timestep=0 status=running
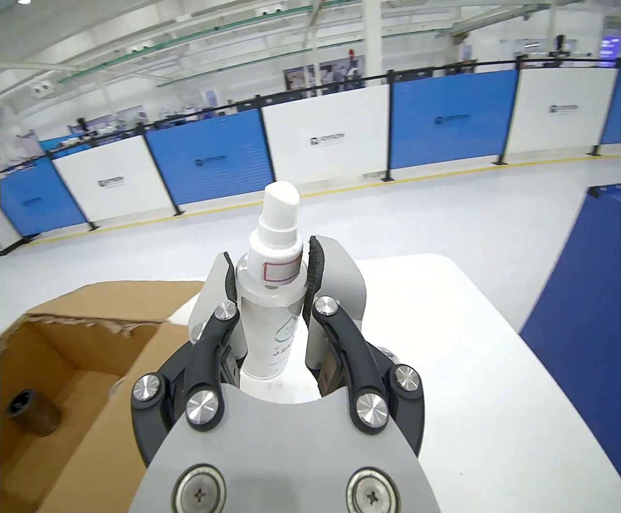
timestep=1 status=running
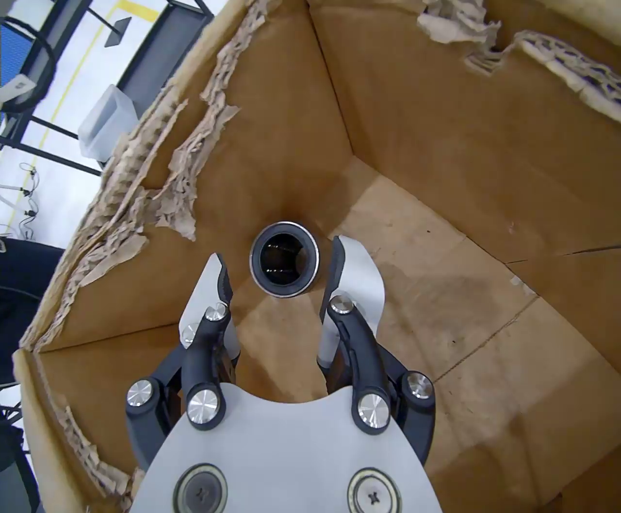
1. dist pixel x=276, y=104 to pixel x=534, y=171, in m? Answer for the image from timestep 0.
3.04
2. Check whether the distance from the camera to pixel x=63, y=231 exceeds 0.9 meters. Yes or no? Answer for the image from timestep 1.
yes
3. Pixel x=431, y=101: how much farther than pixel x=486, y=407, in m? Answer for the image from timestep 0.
2.14
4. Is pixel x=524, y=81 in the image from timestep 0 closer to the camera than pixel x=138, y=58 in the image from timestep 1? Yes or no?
no
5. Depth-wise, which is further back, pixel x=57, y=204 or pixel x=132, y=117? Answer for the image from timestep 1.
pixel x=57, y=204
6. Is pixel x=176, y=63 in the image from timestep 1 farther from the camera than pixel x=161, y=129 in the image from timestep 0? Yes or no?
no
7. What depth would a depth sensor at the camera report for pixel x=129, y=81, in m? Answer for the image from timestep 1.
0.89
